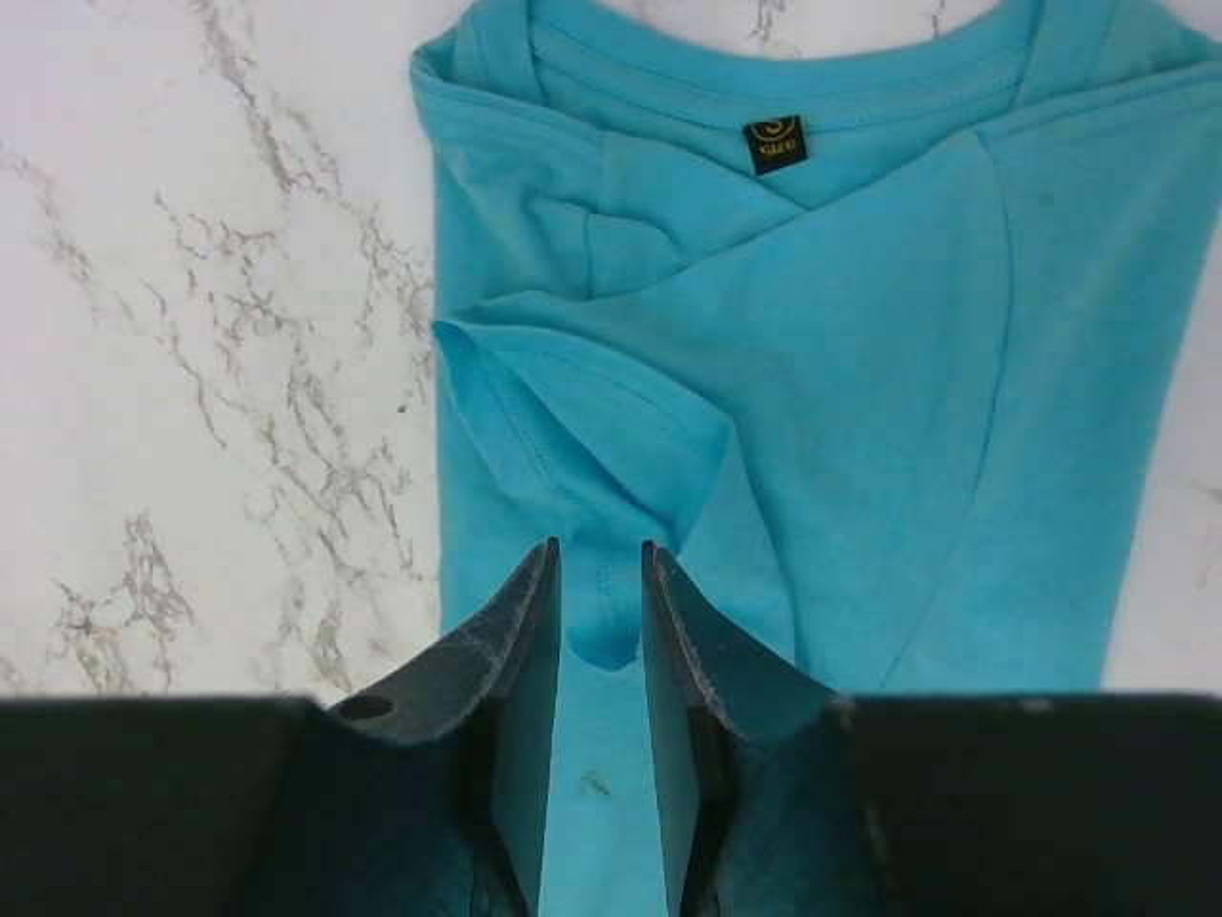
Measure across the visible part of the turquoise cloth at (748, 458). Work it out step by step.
Actual size ≈ 21.8 cm
Endpoints: (440, 458), (1146, 458)
Size in the image = 1146 - 440 = 706 px
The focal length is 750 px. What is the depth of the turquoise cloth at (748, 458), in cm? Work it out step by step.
Depth = focal length × actual size / size in the image = 750 × 21.8 / 706 = 23.2 cm
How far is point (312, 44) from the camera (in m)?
0.262
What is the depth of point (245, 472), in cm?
28.3
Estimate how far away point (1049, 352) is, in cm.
21.6
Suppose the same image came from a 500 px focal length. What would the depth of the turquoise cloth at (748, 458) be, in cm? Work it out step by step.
Depth = focal length × actual size / size in the image = 500 × 21.8 / 706 = 15.4 cm
